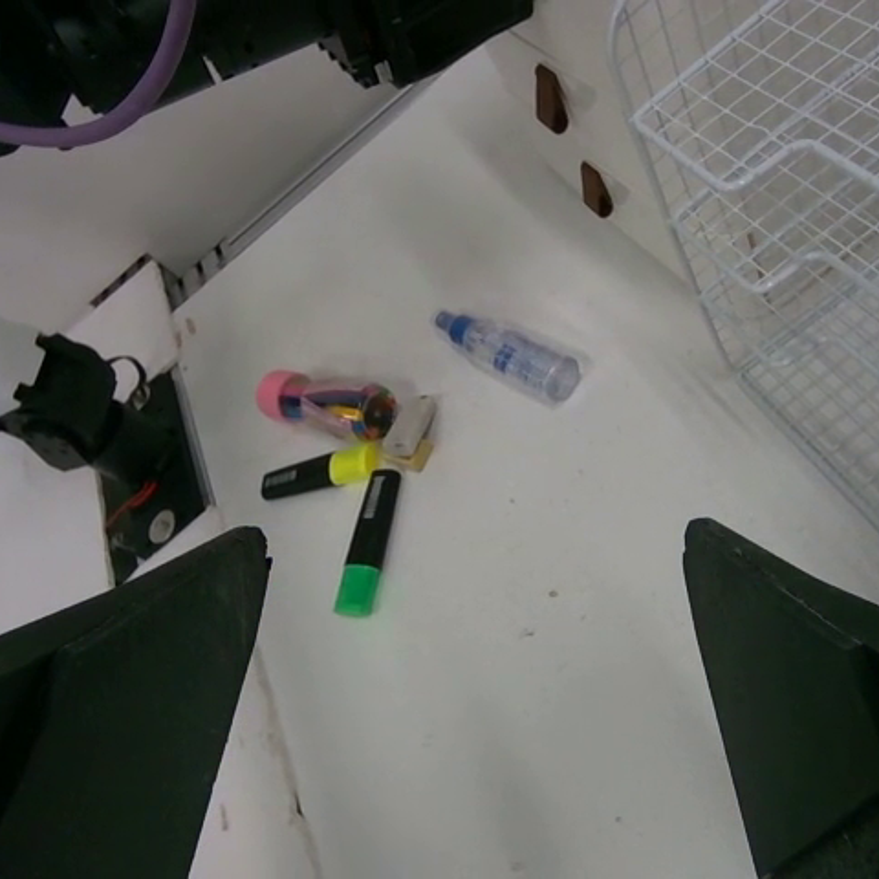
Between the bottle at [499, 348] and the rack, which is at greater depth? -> bottle
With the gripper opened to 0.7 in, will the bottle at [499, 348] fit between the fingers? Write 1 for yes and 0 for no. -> 0
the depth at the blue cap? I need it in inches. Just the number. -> 20.8
